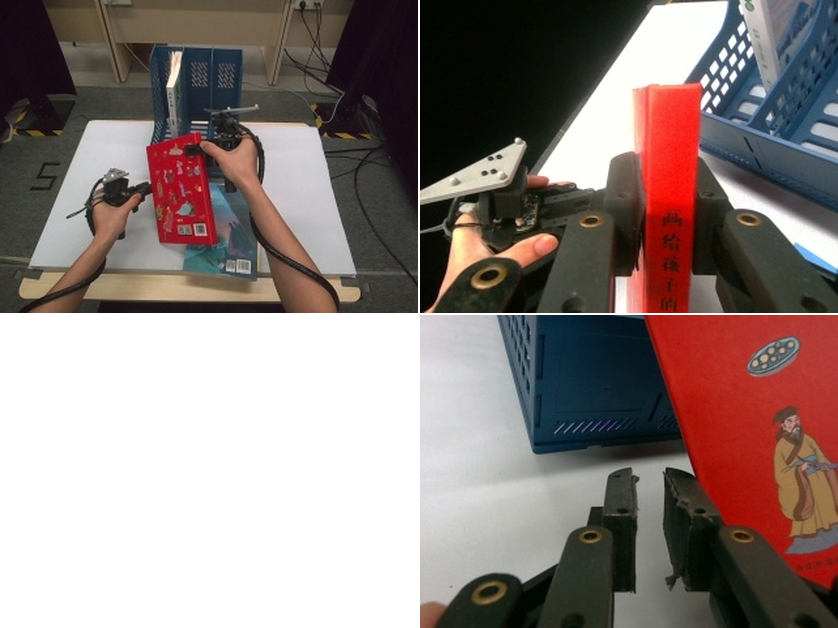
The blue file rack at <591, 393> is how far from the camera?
~0.176 m.

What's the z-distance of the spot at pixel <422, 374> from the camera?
~0.213 m.

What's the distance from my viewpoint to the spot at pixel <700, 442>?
~0.094 m.

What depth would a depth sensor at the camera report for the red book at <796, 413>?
~0.111 m.

